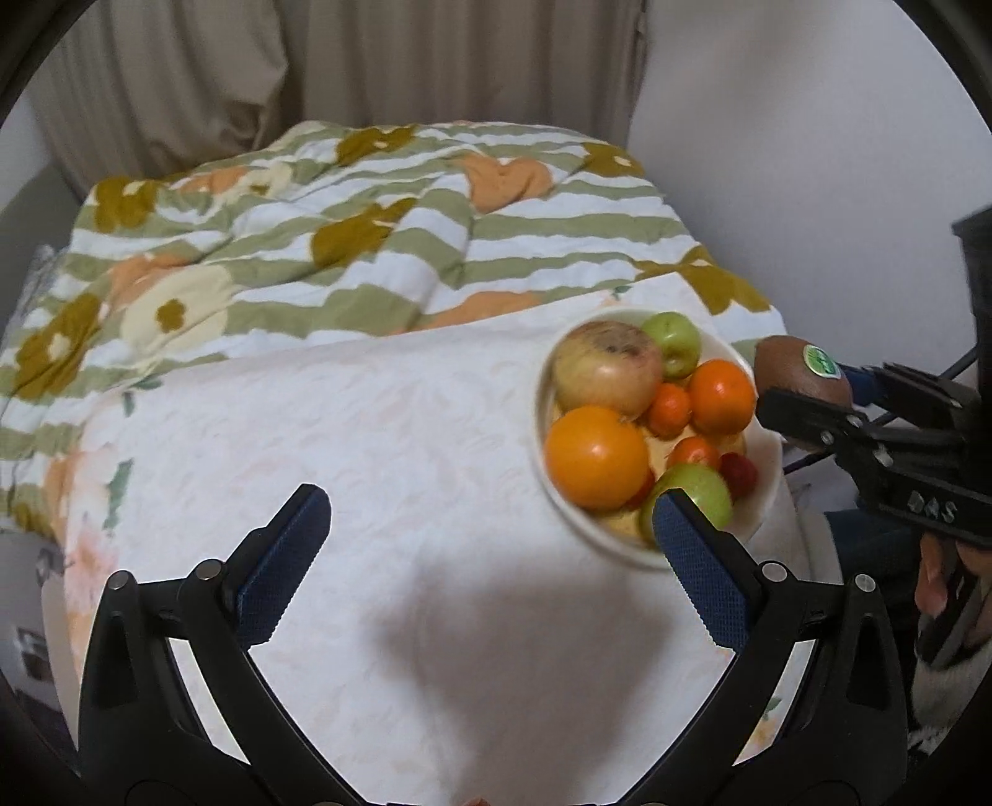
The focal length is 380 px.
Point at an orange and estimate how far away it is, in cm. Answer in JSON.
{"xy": [594, 451], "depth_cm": 18.3}
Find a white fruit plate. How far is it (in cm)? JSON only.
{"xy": [611, 532], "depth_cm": 21.0}
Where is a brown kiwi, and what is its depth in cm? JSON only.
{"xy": [787, 362], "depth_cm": 13.1}
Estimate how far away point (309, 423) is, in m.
0.26
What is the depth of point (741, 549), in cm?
7.2
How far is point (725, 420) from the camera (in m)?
0.23
